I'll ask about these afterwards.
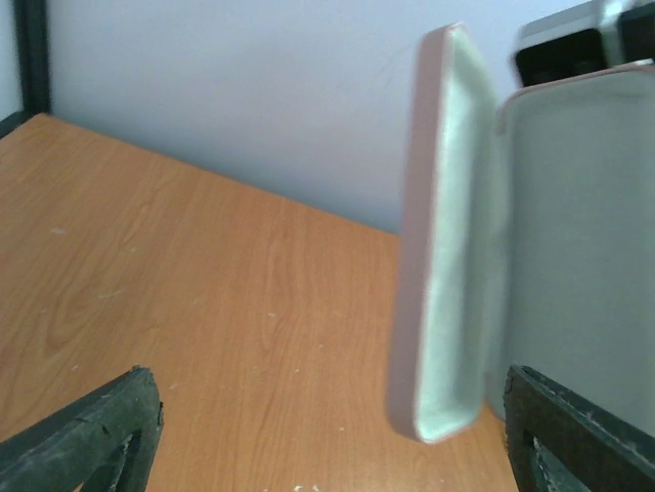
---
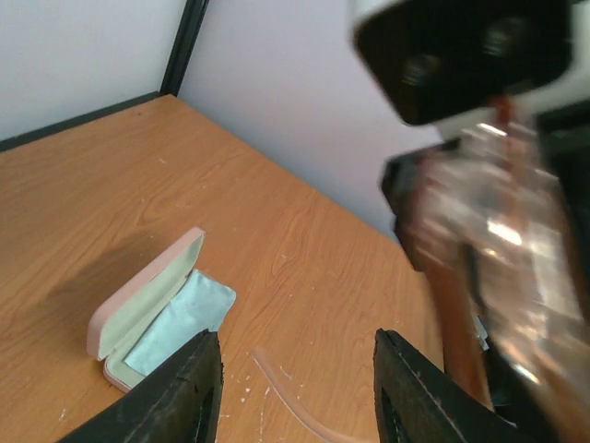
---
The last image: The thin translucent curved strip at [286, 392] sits 41.8 centimeters from the camera.
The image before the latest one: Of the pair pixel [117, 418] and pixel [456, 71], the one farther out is pixel [456, 71].
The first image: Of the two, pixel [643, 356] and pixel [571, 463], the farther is pixel [643, 356].
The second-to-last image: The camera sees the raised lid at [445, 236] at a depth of 15.8 centimeters.
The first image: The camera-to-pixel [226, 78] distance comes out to 58.9 centimeters.
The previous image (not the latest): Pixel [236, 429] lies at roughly 36.6 centimeters from the camera.
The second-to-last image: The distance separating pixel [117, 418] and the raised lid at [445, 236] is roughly 12.5 centimeters.
